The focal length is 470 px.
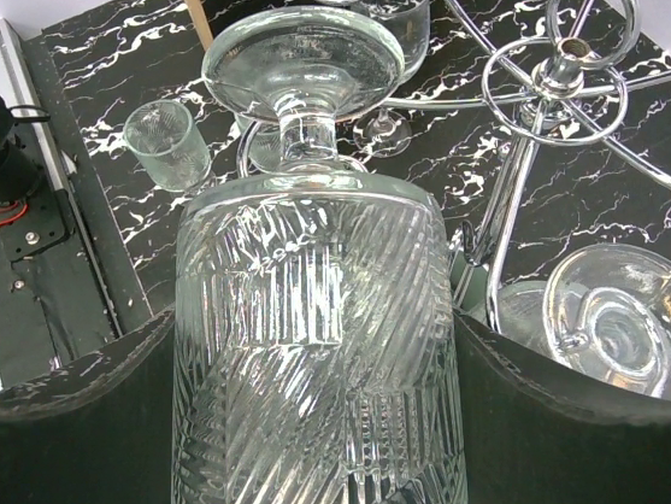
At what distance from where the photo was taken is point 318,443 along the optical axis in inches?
3.35

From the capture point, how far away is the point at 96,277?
51.9 cm

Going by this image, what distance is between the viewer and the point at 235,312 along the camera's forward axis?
0.301ft

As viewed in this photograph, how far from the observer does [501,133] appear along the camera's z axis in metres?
0.57

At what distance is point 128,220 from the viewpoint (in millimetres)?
543

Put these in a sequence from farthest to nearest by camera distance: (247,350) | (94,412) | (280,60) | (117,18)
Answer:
(117,18), (280,60), (247,350), (94,412)

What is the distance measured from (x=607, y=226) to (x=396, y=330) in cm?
50.9

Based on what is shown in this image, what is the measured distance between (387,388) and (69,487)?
0.05 metres

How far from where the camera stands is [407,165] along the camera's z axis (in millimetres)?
554

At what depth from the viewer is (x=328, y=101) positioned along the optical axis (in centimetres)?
12.8

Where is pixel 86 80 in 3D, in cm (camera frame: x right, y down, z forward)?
(-34.2, -23.5, 63.1)

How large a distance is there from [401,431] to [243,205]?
0.177ft

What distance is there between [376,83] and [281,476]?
0.10 metres

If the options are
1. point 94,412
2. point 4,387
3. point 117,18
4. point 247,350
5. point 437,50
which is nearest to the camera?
point 94,412

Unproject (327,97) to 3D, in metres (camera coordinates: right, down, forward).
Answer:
(-0.002, -0.042, 0.127)

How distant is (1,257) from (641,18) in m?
0.84

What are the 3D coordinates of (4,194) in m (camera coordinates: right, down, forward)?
(-0.378, -0.065, 0.524)

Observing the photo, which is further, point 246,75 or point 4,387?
point 4,387

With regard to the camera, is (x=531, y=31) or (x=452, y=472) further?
(x=531, y=31)

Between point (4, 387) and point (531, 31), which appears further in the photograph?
point (531, 31)

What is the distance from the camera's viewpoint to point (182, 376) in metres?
0.09

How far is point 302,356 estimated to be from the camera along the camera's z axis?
8.8 cm

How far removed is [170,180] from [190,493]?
1.416ft
